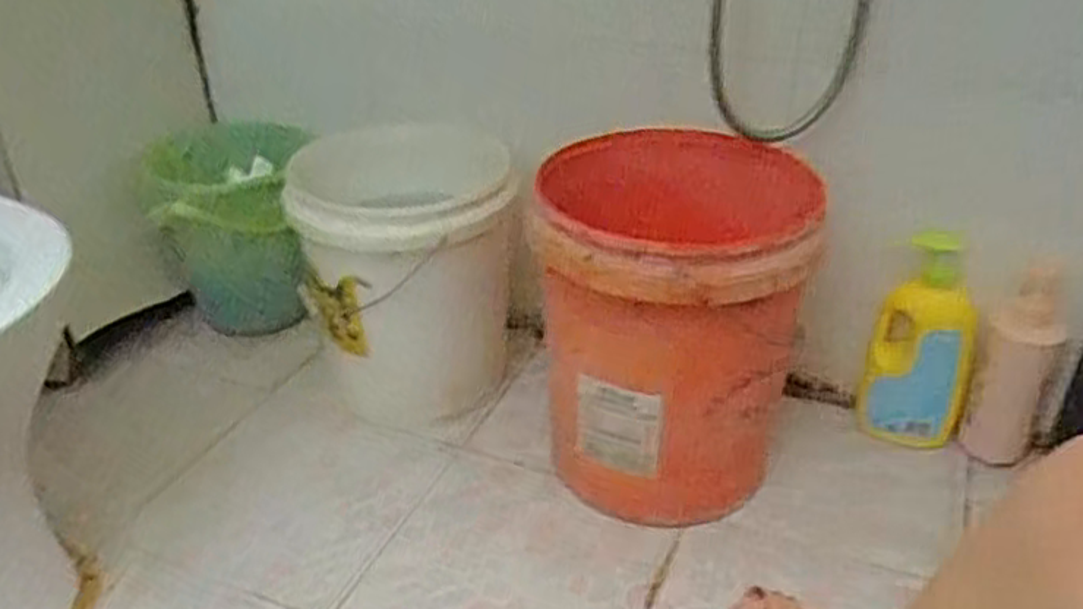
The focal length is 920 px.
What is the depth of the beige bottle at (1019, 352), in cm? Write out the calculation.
Edge pixels: (1049, 262), (986, 464)
Real size ≈ 26.8 cm
Size in the image = √((1049 - 986)² + (464 - 262)²) = 212 px
Distance from the camera = focal length · real size / size in the image = 920 · 26.8 / 212 = 116.3 cm
